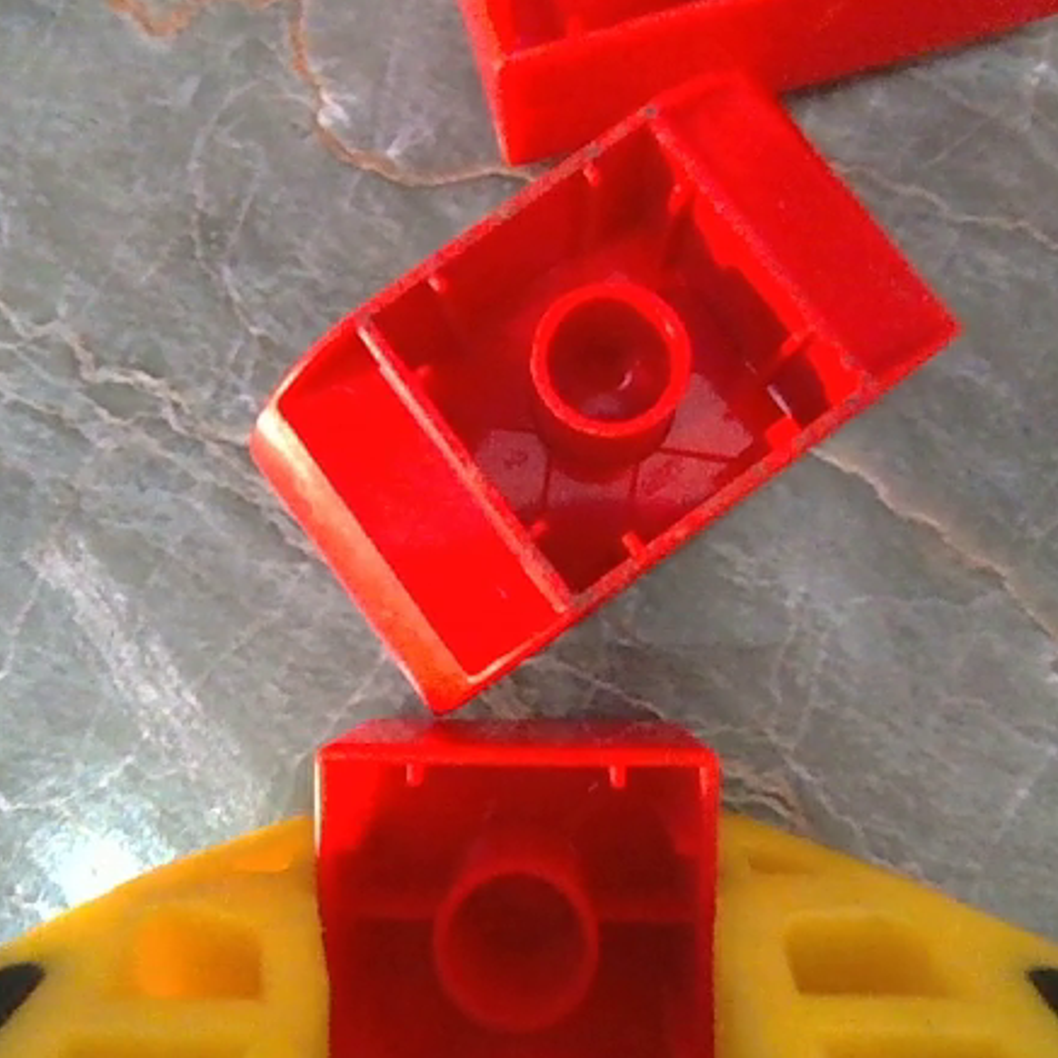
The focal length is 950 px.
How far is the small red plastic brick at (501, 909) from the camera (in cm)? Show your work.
Real span ≈ 3.0 cm
Edges: (320, 909), (715, 909)
Apparent span = 715 − 320 = 395 px
Distance = focal length × real span / apparent span = 950 × 3.0 / 395 = 7.2 cm
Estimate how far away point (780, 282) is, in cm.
7.8
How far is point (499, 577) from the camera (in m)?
0.078
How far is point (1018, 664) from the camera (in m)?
0.096
